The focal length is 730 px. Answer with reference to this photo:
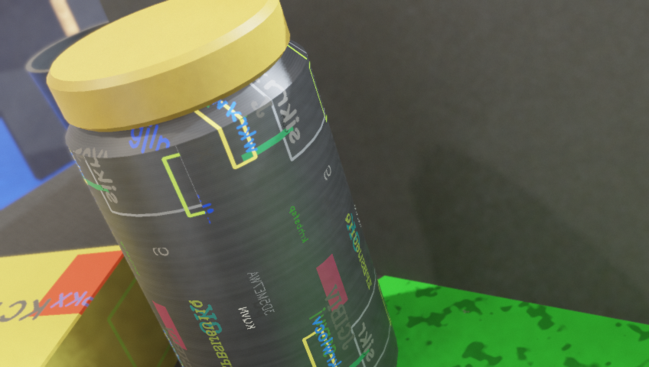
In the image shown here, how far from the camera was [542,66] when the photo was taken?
8.58 inches

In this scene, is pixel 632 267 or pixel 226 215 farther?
pixel 632 267

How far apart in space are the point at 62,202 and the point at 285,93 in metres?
0.326

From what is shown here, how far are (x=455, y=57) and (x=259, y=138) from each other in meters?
0.077

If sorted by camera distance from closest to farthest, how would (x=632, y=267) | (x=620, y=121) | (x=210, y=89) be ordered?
(x=210, y=89), (x=620, y=121), (x=632, y=267)

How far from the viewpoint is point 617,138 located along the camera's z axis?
0.218 m

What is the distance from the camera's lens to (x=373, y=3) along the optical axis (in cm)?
23.9

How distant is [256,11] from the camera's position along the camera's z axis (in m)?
0.195

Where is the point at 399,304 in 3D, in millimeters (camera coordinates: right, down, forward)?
(30, 49, 296)

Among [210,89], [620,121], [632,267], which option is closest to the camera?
[210,89]

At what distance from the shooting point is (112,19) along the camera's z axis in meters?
0.319

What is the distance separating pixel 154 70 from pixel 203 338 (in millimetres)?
85

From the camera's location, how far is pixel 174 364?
0.995 feet

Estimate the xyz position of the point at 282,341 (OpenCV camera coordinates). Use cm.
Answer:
(-1.3, 4.8, 21.9)

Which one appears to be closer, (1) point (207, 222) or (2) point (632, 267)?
(1) point (207, 222)

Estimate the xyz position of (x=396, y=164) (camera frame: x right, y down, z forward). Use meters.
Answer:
(0.027, -0.007, 0.274)

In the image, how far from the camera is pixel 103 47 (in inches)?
8.18

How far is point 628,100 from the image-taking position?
0.209 metres

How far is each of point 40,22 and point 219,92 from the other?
88.69 inches

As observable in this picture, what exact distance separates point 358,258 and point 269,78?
0.069m

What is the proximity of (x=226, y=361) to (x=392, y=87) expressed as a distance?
10.8 cm

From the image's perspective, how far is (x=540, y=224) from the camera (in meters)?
0.252
